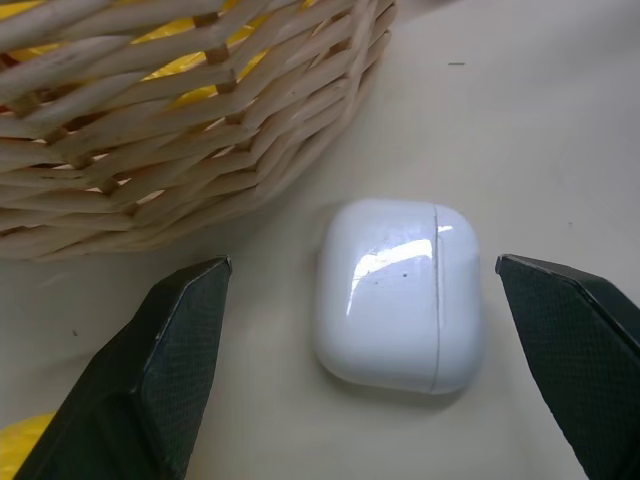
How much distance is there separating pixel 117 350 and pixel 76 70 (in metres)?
0.045

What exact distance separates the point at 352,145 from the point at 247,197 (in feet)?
0.164

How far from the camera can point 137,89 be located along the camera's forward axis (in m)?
0.071

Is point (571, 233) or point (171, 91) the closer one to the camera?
point (171, 91)

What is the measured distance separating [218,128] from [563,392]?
90 millimetres

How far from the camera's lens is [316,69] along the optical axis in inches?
3.80

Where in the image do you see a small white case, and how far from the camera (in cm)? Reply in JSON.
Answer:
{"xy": [400, 294], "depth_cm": 9.9}

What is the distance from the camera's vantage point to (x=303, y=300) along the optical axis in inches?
4.60

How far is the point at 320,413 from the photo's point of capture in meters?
0.103

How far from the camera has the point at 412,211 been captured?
0.112 meters

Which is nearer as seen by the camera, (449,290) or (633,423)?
(633,423)

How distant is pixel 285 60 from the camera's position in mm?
86

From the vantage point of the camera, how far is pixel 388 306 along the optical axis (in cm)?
9.8

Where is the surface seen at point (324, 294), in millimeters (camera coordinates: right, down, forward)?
(1, 14, 105)

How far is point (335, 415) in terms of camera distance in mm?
103

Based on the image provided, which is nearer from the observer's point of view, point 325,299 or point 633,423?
point 633,423

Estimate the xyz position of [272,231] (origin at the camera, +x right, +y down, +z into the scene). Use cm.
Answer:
(-1.5, -0.3, 12.8)

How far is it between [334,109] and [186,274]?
6.4 centimetres
